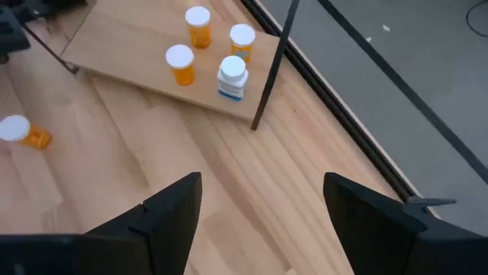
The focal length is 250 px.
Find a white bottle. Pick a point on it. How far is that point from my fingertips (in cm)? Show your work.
Where the fingertips would meet: at (265, 180), depth ≈ 10.9 cm
White bottle: at (232, 76), depth ≈ 39.1 cm
Ahead = object depth - fingertip depth = 39.1 - 10.9 = 28.2 cm
Right of the fingertips ≈ -2.4 cm
Down from the fingertips ≈ -11.7 cm
Distance = √(ahead² + right² + down²) = √(28.2² + (-2.4)² + (-11.7)²) = 30.6 cm
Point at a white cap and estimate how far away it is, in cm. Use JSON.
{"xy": [16, 124], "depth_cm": 40.8}
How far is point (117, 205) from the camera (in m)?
0.44
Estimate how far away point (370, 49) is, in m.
1.65
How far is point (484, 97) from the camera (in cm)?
158.2
